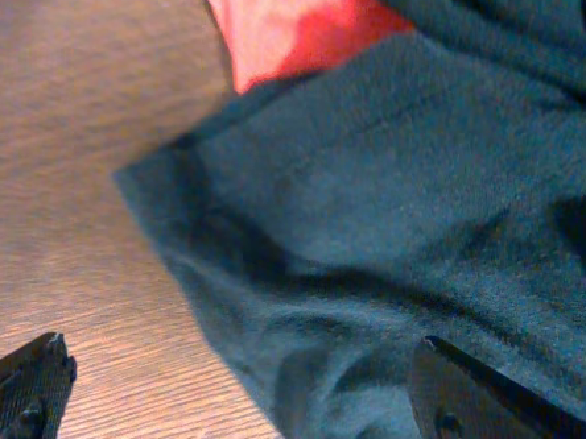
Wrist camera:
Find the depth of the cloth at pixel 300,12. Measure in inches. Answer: 5.8 inches
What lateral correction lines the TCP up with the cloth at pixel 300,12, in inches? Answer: Right: 0.8 inches
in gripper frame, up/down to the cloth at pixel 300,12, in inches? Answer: Up: 2.7 inches
